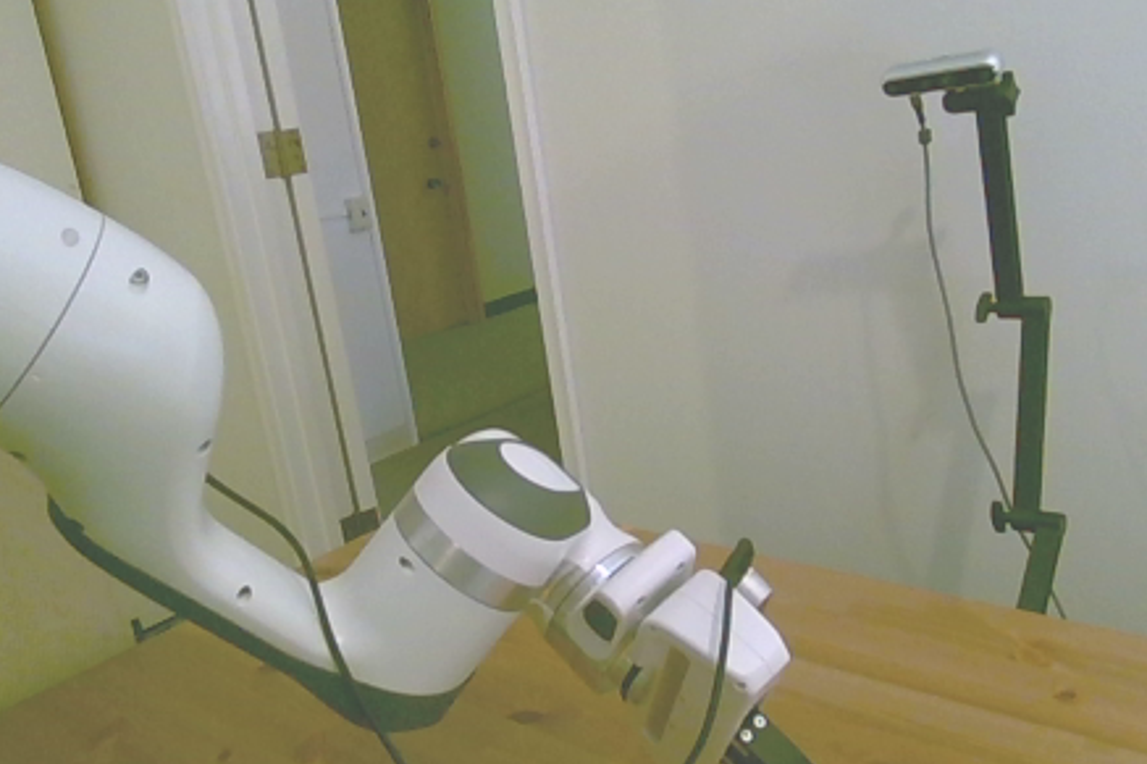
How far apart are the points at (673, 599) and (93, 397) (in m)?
0.304
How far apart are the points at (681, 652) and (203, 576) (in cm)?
25.5
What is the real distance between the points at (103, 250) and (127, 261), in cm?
1.0
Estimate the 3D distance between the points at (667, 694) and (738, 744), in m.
0.052
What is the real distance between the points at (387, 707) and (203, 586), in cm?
12.5
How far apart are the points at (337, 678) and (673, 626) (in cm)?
18.5
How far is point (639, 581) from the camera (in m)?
0.573
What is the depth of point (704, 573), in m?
0.573
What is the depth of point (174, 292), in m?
0.451
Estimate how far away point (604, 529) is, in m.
0.650
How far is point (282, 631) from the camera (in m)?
0.541
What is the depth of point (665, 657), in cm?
59.7
